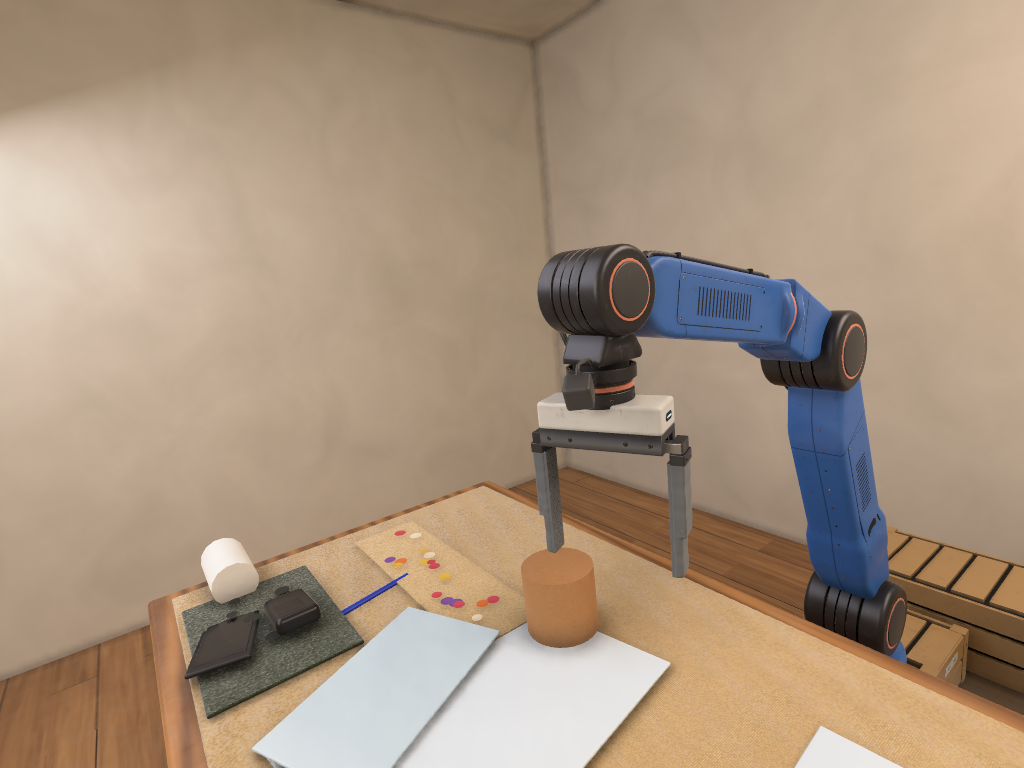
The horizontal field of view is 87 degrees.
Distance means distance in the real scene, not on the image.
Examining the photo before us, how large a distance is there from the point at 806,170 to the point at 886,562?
1658 millimetres

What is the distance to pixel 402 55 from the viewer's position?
2.678 meters

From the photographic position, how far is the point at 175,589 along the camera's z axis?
91.53 inches

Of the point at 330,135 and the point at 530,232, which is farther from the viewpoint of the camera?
the point at 530,232

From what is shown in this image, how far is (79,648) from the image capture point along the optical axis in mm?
2145

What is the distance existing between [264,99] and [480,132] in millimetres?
1119

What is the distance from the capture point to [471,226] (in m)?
3.011

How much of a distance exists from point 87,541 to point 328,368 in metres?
1.157

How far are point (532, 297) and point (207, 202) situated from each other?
5.816 feet

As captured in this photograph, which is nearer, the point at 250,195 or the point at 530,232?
the point at 250,195

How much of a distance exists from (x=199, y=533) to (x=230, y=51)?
2.049m

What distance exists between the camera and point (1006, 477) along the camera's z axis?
1788mm

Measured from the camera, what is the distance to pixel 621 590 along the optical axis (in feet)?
3.002

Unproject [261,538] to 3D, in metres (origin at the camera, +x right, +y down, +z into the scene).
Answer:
(-1.168, 0.720, 2.514)

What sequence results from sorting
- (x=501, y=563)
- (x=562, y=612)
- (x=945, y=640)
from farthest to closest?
(x=945, y=640) > (x=501, y=563) > (x=562, y=612)

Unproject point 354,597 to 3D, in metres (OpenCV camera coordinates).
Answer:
(-0.284, 0.385, 0.973)

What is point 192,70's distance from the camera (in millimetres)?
2172

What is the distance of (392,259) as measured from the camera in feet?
9.041

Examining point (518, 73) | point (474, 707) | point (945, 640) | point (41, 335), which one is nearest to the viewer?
point (474, 707)

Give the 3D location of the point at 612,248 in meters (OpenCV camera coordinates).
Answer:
(0.089, -0.120, 0.476)

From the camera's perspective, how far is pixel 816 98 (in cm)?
201.9

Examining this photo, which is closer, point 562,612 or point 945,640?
point 562,612

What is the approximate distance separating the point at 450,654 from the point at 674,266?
0.617 metres
